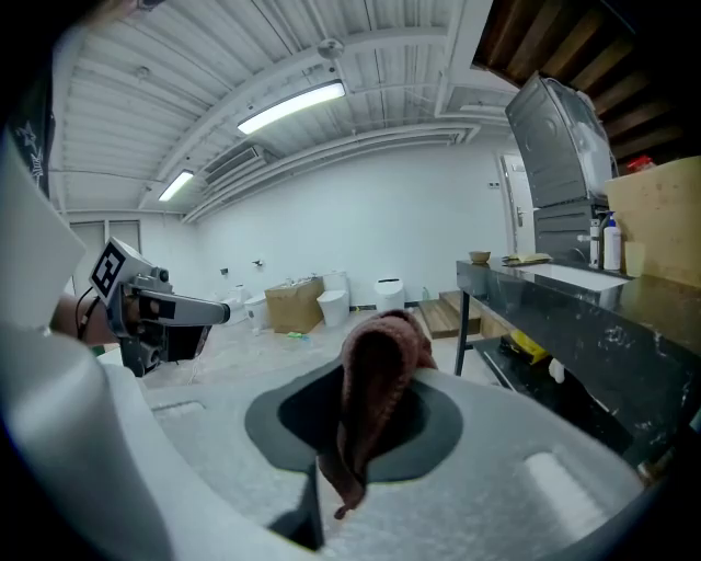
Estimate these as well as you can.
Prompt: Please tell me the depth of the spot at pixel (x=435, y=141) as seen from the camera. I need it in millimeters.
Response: The camera is 1998 millimeters from the spot at pixel (x=435, y=141).

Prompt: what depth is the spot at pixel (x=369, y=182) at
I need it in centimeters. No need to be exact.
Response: I'd say 243 centimeters.

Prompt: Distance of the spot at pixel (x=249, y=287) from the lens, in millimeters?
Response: Maybe 3262 millimeters.

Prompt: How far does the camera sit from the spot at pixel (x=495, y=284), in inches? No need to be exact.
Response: 19 inches from the camera.

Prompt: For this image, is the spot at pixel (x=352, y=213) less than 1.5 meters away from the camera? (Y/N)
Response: N.

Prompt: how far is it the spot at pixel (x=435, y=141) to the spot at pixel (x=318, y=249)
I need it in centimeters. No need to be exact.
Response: Just about 259 centimeters.

